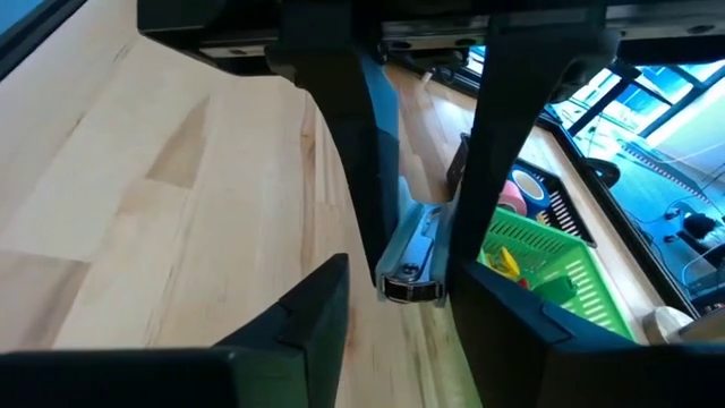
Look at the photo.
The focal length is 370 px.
Question: What is the distance between the camera and the spot at pixel (707, 105), in metres? Just the number.
Answer: 3.264

Question: How far does the camera sit from the spot at pixel (590, 170), in metres? Just the number.
Answer: 0.645

Question: How far does the spot at pixel (707, 105) sit from the spot at pixel (182, 316), in metres? Just the number.
Answer: 4.486

Question: quick check: the spot at pixel (182, 316) or the spot at pixel (176, 81) closer to cam?
Answer: spot at pixel (182, 316)

Question: i need the depth for the spot at pixel (469, 85)
Answer in metres. Just the number.
Answer: 0.647

Question: Does the spot at pixel (357, 40) or the spot at pixel (247, 217) sit farther from the camera?
Answer: spot at pixel (247, 217)

